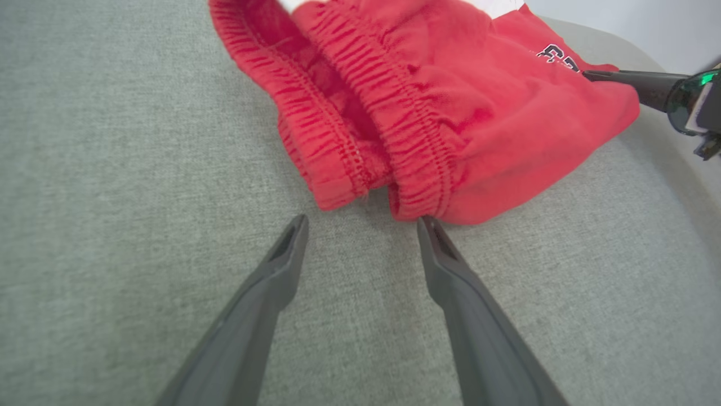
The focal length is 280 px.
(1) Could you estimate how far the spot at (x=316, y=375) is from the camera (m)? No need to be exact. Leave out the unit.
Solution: 0.08
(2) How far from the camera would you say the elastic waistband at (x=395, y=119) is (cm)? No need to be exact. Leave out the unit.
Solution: 8
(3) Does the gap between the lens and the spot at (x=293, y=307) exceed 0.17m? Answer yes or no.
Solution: No
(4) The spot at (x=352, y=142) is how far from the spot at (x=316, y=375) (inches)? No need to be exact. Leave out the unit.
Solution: 3
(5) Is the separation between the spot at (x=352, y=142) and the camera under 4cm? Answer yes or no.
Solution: No
